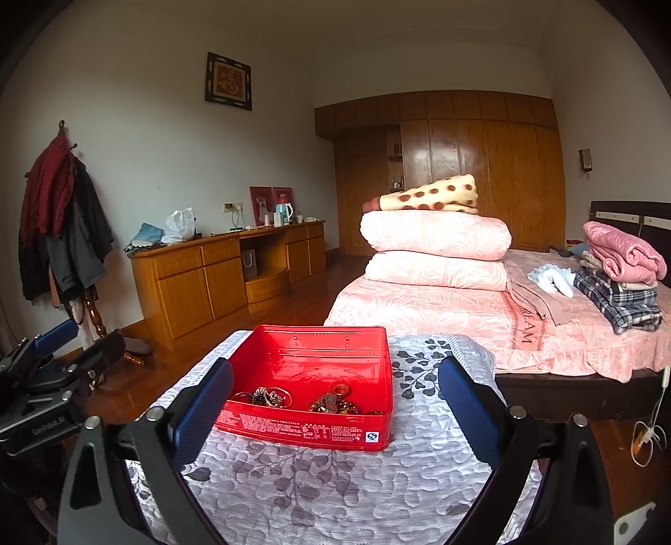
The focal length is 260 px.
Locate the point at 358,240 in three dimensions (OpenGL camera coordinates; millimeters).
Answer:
(384, 771, -4285)

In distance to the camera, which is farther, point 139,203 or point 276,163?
point 276,163

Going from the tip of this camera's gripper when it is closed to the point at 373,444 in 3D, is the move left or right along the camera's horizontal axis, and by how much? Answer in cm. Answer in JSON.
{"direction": "right", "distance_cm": 4.5}

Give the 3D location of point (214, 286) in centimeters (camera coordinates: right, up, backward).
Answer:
(-89.4, -0.5, -176.0)

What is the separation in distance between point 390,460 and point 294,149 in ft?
12.08

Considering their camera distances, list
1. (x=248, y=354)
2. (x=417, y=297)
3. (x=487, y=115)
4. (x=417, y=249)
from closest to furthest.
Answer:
(x=248, y=354) < (x=417, y=297) < (x=417, y=249) < (x=487, y=115)

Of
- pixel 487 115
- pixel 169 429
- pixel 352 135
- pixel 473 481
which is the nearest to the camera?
pixel 169 429

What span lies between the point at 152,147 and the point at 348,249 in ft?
11.30

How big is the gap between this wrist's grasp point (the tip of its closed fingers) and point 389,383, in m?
0.21

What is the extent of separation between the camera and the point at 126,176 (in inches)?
52.49

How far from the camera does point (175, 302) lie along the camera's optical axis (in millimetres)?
1473

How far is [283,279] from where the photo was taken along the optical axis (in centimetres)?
242.5

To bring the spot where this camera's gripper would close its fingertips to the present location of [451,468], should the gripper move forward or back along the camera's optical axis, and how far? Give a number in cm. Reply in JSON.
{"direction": "forward", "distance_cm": 9.2}

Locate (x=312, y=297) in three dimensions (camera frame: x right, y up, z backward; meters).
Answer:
(-0.216, -0.113, -2.433)

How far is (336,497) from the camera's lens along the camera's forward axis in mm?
206

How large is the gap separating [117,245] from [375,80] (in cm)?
389.3

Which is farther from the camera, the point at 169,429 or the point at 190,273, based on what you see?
the point at 190,273

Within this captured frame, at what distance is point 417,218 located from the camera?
3.293 feet

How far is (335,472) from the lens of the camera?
241 mm

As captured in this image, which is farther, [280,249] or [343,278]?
[343,278]

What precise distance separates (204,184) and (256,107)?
127.7cm

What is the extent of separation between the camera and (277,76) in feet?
8.51

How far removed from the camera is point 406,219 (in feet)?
3.35

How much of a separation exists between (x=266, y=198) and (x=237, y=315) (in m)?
1.51

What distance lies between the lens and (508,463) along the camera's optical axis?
0.04 meters

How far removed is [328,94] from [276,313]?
3.55 m

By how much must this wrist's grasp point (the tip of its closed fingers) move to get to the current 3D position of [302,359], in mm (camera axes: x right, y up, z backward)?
(-67, -109, -365)
